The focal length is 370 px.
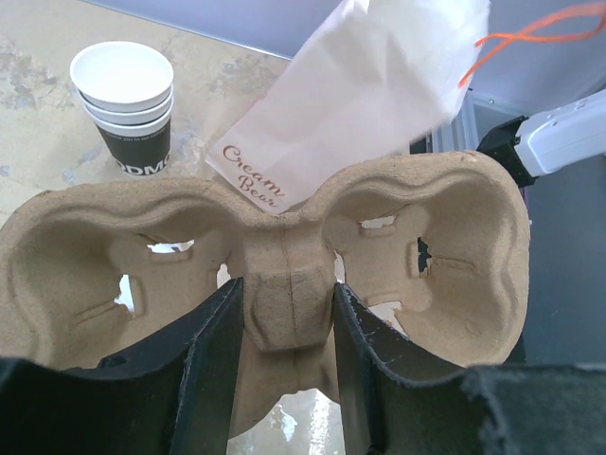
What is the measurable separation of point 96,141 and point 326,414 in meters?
0.440

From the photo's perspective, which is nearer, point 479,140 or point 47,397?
point 47,397

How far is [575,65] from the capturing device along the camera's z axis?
25.40 inches

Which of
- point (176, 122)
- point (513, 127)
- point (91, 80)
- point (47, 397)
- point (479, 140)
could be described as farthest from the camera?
point (479, 140)

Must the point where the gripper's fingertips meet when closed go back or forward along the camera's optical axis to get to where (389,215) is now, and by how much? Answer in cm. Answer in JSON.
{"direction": "forward", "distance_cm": 2.8}

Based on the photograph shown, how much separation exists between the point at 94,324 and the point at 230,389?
0.077m

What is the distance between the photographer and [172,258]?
0.163 metres

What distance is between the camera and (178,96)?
0.547 metres

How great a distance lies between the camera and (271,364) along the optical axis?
147 millimetres

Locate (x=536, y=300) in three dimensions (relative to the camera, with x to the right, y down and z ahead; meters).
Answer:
(0.321, 0.099, 0.517)

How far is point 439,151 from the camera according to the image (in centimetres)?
62.4

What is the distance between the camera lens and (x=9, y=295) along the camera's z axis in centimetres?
12.9

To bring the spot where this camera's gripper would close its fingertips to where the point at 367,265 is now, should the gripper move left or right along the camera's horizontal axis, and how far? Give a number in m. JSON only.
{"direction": "right", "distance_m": 0.037}

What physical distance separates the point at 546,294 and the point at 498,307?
45.1 cm

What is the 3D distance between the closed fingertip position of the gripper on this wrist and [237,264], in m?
0.023

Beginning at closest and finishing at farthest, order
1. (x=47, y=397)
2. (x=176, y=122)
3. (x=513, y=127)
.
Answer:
(x=47, y=397) → (x=513, y=127) → (x=176, y=122)

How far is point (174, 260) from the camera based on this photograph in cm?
16.3

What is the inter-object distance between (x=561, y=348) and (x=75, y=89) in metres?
0.755

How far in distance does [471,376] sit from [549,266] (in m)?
0.625

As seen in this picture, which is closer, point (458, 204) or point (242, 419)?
point (242, 419)

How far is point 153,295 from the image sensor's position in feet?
0.543

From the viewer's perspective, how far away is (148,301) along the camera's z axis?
16.6 cm

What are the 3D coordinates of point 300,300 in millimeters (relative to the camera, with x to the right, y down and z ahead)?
(-3, 26, 138)

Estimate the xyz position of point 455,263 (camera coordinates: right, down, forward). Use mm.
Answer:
(71, 16, 178)

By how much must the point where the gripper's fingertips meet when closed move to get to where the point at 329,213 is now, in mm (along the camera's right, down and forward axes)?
(16, -31, 3)

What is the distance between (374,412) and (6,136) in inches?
22.37

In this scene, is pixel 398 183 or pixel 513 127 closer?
pixel 398 183
